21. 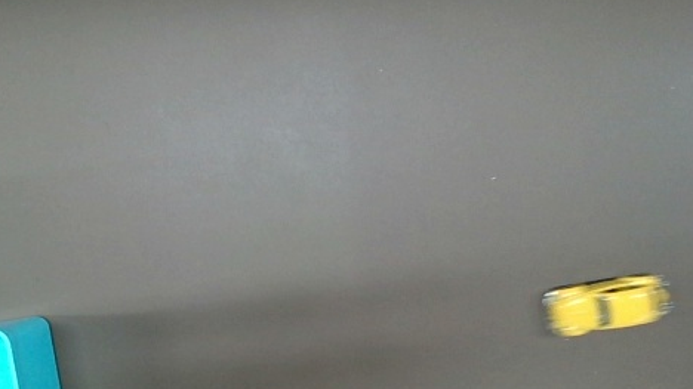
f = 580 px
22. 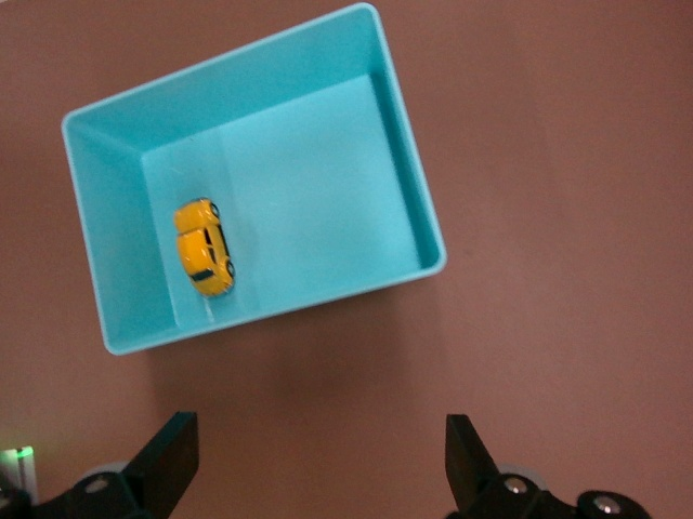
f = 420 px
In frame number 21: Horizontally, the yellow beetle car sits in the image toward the right.
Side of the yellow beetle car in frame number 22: left.
